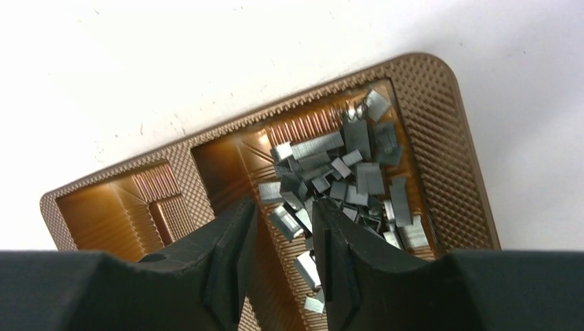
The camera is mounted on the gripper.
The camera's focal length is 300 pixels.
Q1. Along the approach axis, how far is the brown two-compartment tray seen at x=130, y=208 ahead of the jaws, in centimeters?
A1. 3.6

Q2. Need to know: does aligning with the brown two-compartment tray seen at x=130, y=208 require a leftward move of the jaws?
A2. yes

